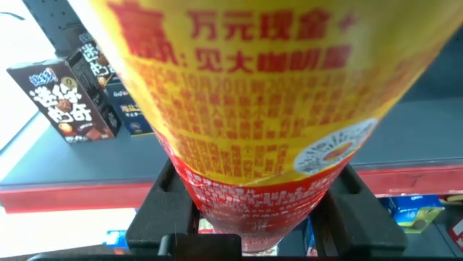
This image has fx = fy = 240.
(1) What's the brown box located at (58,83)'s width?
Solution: 96 millimetres
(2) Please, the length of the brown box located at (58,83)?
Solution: It's about 143 millimetres long.
